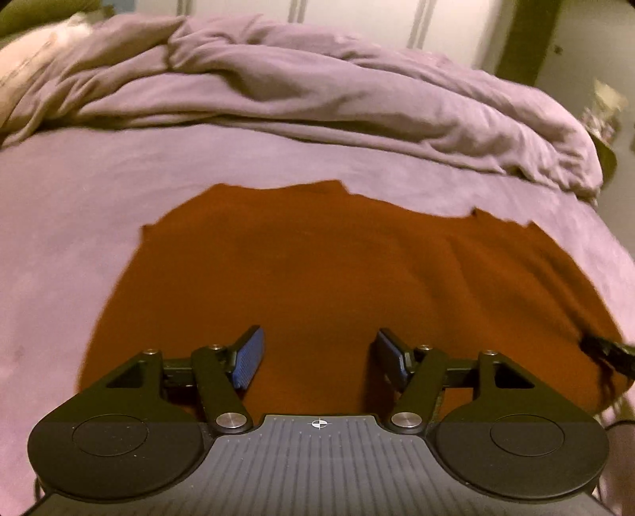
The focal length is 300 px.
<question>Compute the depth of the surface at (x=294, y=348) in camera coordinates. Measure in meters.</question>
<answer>0.161</answer>
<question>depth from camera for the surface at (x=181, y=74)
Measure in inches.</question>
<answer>16.2</answer>
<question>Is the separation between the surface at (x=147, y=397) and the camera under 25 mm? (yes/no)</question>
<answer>No</answer>
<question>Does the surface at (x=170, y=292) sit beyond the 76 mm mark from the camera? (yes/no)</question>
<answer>Yes</answer>
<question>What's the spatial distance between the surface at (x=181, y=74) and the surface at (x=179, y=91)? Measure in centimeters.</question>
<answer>6.4</answer>
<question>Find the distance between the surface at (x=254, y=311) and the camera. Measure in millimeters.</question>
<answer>177</answer>
